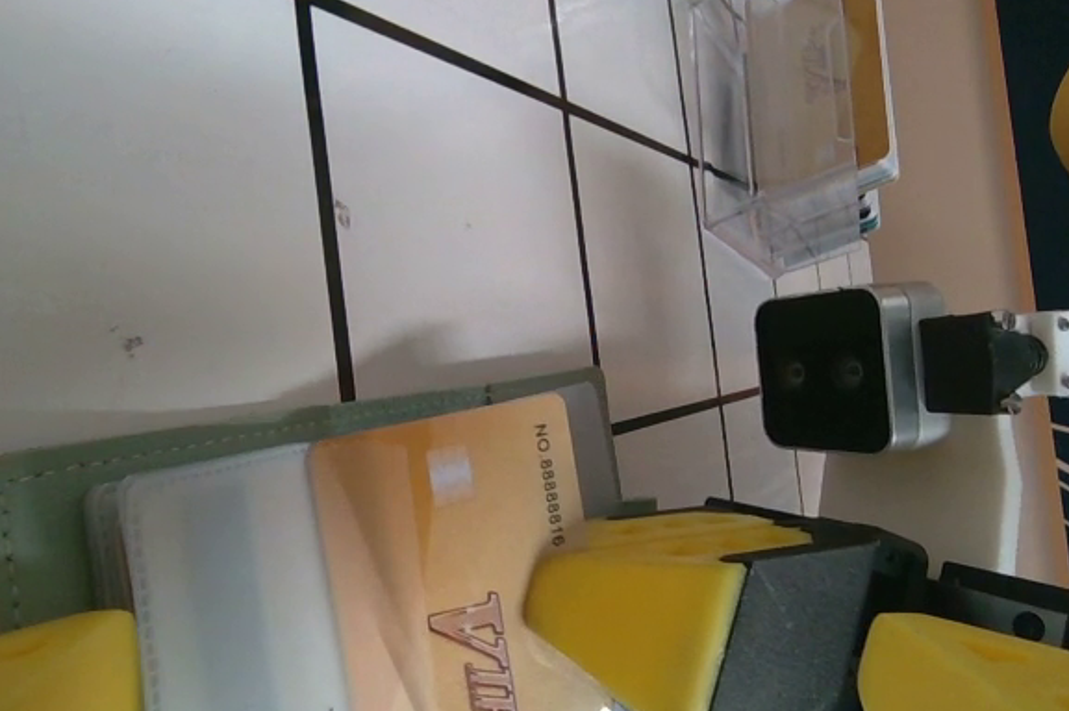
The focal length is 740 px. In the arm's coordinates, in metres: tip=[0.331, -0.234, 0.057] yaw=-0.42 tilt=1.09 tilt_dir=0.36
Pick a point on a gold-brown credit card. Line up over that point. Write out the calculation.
Gold-brown credit card: pixel (441, 617)
Going straight down, the gripper lands at: (292, 623)
Gap right in the picture ≈ 0.028 m
Gap up in the picture ≈ -0.002 m
Picture right, in the arm's axes = (cos(yaw), sin(yaw)) = (cos(-0.42), sin(-0.42)) = (0.913, -0.408)
Picture up, in the arm's axes = (-sin(yaw), cos(yaw)) = (0.408, 0.913)
Move = gap right × picture right + gap up × picture up = 0.028 × (0.913, -0.408) + (-0.002) × (0.408, 0.913) = (0.025, -0.013) m
Target = tip + move = (0.331, -0.234) + (0.025, -0.013) = (0.356, -0.247) m
Length of the move = √(0.025² + (-0.013)²) = 0.028 m
Lined up already (within 0.02 m)? 0.028 ≥ 0.02, so no
